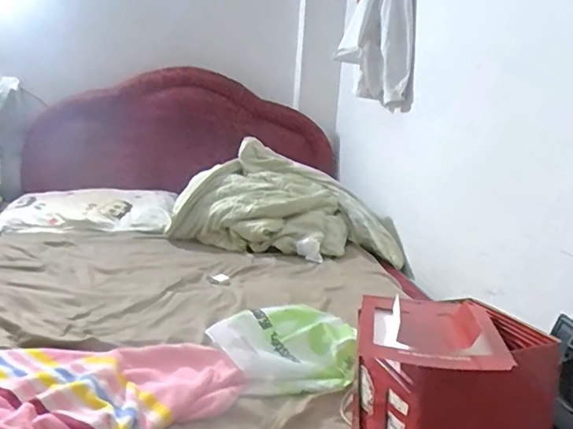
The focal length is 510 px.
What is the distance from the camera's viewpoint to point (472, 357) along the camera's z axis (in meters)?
0.660

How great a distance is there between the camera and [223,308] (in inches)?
53.54

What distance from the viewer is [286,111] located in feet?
8.624

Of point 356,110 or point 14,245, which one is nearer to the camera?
point 14,245

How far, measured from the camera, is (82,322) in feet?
4.018

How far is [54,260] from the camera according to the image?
5.376 feet

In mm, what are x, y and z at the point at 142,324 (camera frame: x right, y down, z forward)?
(-367, 281, 1293)

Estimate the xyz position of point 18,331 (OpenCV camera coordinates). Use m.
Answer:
(-0.587, 0.258, 1.108)

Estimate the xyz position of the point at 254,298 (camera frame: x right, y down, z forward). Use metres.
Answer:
(-0.090, 0.237, 1.431)

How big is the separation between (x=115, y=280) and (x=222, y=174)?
60.6 centimetres

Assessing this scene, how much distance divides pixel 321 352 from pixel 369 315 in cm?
33.1

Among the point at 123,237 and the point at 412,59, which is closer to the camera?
the point at 412,59

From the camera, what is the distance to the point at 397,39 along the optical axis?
1735 mm

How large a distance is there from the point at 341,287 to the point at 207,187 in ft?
2.173

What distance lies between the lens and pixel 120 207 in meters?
2.053

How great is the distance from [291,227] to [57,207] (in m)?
0.962

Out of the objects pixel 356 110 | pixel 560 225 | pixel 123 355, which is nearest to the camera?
pixel 123 355

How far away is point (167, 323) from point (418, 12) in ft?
4.203

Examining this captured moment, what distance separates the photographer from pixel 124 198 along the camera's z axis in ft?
6.909

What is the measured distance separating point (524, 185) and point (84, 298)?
4.212ft

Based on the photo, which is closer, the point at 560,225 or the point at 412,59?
the point at 560,225

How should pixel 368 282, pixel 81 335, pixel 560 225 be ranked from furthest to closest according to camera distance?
pixel 368 282 → pixel 560 225 → pixel 81 335

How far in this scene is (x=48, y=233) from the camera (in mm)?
1832
